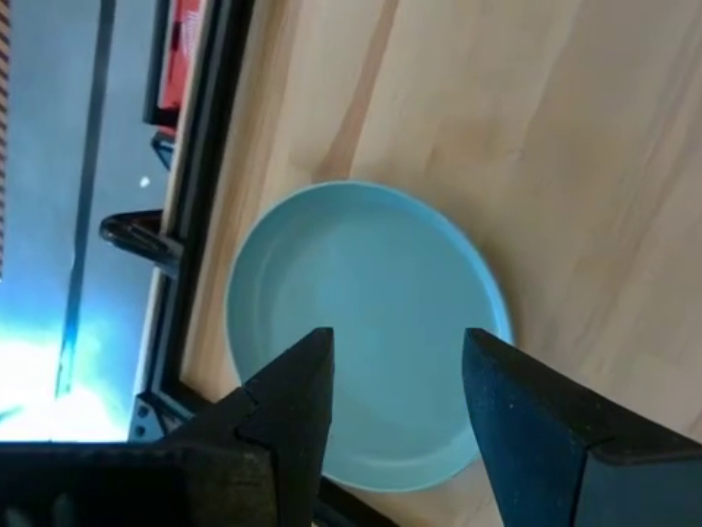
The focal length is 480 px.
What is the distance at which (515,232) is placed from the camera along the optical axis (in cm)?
24.3

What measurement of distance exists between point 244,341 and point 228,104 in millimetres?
158

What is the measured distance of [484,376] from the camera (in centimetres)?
8.9

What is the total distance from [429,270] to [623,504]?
21.6cm

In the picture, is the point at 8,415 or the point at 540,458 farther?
the point at 8,415

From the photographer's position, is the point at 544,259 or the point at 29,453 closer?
the point at 29,453

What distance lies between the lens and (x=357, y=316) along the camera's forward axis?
0.964 feet

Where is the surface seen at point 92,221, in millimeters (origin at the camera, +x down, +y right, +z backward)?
(-151, -937, -1734)

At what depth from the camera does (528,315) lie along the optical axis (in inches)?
9.67

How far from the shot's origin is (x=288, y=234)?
0.978ft

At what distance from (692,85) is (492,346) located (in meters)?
0.185

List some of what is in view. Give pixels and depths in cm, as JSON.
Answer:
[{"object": "teal plate", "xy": [359, 322], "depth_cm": 29.4}]

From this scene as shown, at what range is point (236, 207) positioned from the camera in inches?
12.82

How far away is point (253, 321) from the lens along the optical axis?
12.82 inches

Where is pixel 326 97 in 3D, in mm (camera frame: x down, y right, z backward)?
(-98, -14, -281)

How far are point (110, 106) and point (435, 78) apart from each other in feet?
5.398

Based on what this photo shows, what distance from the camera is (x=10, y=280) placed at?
2073mm

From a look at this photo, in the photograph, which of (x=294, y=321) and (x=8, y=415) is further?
(x=8, y=415)
